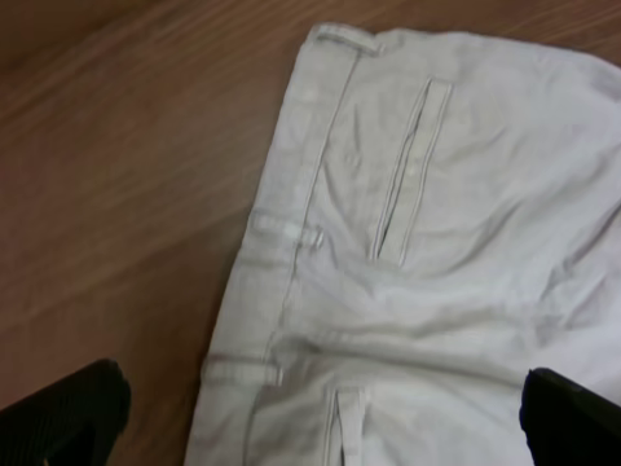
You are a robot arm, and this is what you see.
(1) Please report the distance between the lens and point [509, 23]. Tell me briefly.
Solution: Somewhere near 33.1 cm.
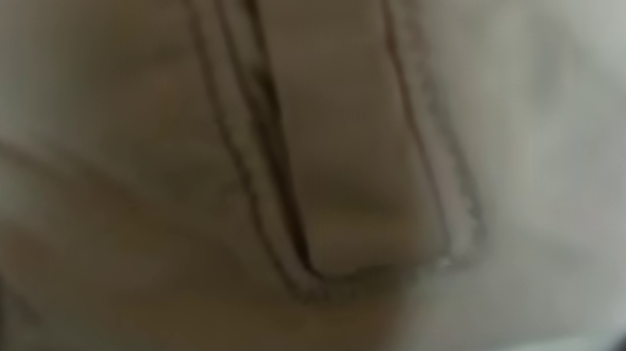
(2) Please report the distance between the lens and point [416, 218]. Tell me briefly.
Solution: Somewhere near 9.6 cm.
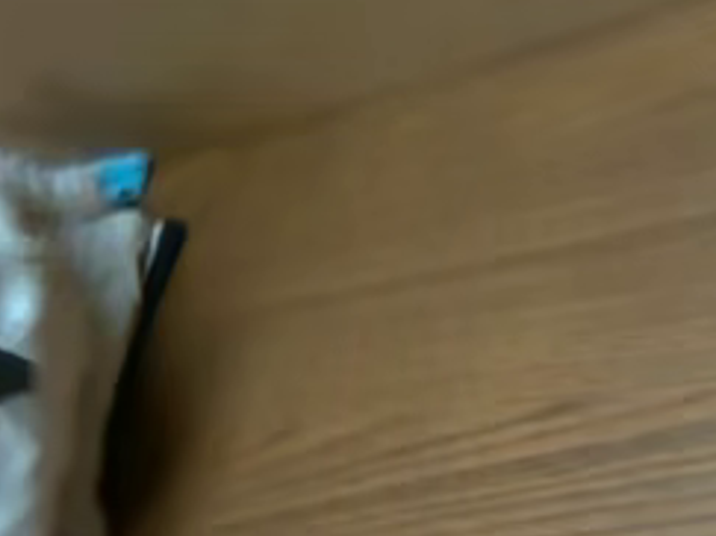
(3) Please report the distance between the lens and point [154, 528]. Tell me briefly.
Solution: Somewhere near 60.2 cm.
